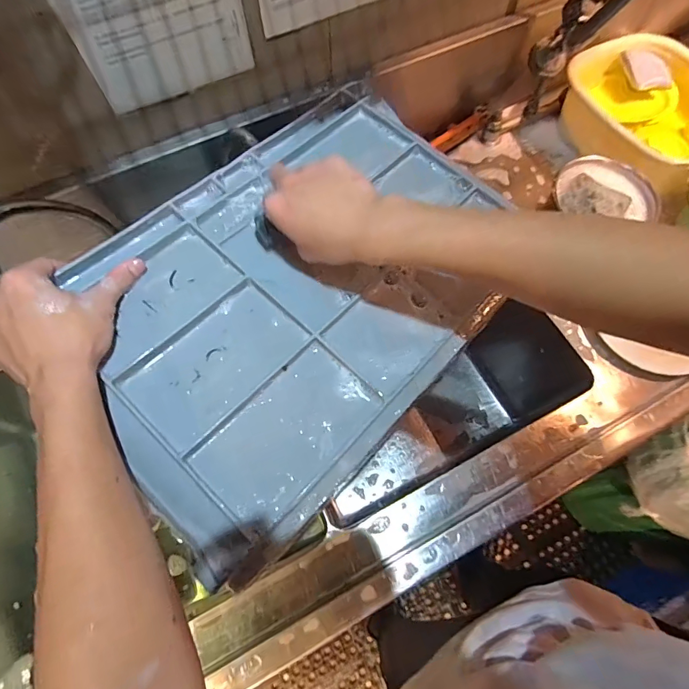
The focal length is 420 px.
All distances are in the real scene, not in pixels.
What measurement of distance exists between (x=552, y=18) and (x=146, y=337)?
93.5 cm

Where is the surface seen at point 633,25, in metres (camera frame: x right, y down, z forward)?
(0.647, -0.716, 0.945)

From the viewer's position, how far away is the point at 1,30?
18.42 inches

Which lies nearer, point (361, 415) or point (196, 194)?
point (361, 415)

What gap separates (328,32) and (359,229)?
1.681 feet

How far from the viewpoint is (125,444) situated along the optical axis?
0.34 meters

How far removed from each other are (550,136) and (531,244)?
0.85 metres

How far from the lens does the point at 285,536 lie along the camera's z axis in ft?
1.05

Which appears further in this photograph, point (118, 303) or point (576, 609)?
point (576, 609)

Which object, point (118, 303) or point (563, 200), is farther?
point (563, 200)

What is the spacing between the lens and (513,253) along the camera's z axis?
282mm

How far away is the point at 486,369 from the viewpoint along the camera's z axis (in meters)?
1.10

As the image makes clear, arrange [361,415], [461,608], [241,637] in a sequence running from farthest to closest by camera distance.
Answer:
[461,608]
[241,637]
[361,415]

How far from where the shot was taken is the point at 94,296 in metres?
0.35

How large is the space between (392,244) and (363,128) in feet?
0.84

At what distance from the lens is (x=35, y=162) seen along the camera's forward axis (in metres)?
0.60

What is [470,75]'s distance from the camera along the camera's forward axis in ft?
2.90

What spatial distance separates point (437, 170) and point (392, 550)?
528 millimetres

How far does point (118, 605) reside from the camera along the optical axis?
23.7cm

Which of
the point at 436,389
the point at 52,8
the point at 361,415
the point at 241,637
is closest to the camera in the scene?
the point at 361,415

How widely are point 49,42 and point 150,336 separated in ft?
1.36

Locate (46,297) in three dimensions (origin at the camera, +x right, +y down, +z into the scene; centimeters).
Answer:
(-22.7, -3.6, 32.0)

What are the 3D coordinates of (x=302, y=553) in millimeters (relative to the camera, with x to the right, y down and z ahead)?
(-63, 311, 629)
